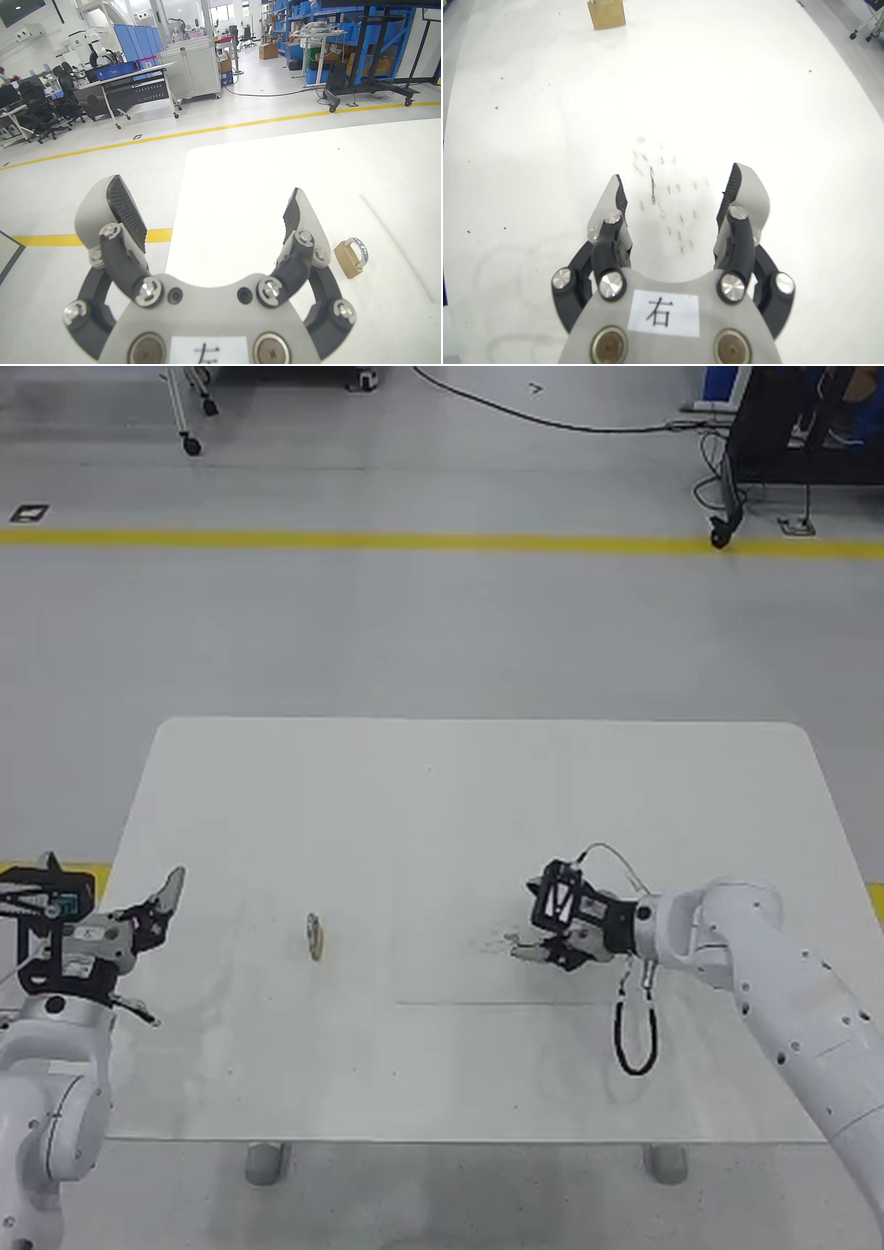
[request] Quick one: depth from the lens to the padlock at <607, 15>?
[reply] Depth: 0.203 meters.
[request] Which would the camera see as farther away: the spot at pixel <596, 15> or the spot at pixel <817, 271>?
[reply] It would be the spot at pixel <596, 15>.
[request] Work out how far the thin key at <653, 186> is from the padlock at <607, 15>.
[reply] They're about 0.235 meters apart.
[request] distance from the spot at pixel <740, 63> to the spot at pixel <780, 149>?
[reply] Just about 0.128 meters.
